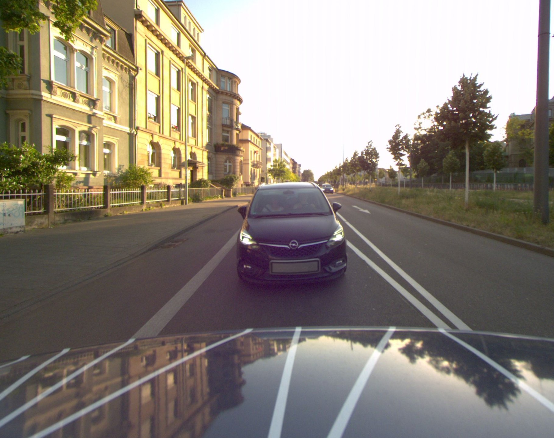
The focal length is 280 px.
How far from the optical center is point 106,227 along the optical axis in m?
10.6

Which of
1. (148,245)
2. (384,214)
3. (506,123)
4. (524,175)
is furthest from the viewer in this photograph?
(506,123)

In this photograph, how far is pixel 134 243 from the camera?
27.5 ft

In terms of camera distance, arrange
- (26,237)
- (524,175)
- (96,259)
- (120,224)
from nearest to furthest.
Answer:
(96,259) → (26,237) → (120,224) → (524,175)

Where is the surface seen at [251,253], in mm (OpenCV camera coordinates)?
(-329, 469, 4015)

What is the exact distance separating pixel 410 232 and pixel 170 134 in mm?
22356

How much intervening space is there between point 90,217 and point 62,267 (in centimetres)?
628

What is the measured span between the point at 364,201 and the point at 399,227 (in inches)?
507

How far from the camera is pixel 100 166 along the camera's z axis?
50.3ft

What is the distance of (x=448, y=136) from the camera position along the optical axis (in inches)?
464

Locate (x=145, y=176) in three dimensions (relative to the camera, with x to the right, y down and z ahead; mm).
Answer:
(-8850, -2995, 19577)

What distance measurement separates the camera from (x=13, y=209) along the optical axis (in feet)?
28.1

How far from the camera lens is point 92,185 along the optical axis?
14944 millimetres

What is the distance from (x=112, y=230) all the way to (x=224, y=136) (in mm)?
34248

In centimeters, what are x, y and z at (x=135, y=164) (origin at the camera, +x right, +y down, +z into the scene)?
(-973, -389, 1992)

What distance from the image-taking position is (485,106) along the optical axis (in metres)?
10.2

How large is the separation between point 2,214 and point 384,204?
1744 cm

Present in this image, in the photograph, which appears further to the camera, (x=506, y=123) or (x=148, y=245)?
(x=506, y=123)

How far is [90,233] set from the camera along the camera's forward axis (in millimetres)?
9575

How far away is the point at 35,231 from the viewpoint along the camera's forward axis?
9589 millimetres

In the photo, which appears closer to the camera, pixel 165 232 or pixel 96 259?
pixel 96 259

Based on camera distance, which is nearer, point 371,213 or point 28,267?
point 28,267

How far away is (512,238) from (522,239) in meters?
0.44
